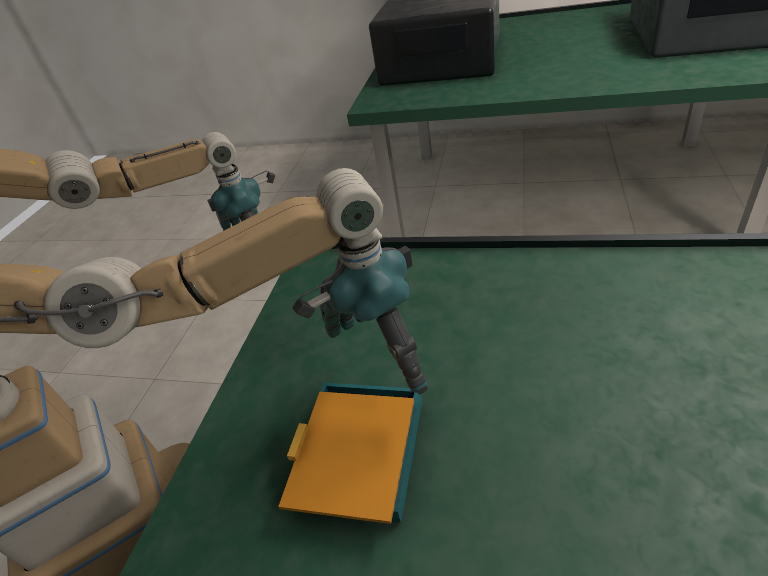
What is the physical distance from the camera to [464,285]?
1.14 meters

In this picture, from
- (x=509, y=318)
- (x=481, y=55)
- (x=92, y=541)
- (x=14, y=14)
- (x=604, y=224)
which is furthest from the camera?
(x=14, y=14)

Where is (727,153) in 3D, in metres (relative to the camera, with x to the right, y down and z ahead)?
(1.857, -0.727, 2.765)

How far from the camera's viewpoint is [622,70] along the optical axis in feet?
6.39

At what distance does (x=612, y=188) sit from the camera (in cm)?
268.7

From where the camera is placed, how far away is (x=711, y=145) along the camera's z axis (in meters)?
2.85

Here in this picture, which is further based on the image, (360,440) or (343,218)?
(360,440)

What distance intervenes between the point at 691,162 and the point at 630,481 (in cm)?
256.9

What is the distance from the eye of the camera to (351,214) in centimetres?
63.0

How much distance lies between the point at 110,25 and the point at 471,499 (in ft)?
12.90

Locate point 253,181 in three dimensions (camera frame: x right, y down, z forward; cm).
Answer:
(-34.2, -27.9, 134.1)

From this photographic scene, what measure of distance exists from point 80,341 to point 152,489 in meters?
0.78

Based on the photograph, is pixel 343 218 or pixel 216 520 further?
pixel 216 520

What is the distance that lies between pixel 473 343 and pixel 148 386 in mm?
1644

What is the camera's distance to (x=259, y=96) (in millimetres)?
3580

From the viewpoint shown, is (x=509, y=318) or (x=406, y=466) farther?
(x=509, y=318)

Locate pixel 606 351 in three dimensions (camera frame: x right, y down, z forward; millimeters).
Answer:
(408, 116, 938)

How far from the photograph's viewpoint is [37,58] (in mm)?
3711

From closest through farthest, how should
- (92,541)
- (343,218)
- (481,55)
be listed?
(343,218) < (92,541) < (481,55)

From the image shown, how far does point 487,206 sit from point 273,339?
190.5 centimetres

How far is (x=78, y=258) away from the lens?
118.54 inches

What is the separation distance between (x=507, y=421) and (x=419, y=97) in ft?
5.13

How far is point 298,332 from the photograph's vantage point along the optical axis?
110.6cm
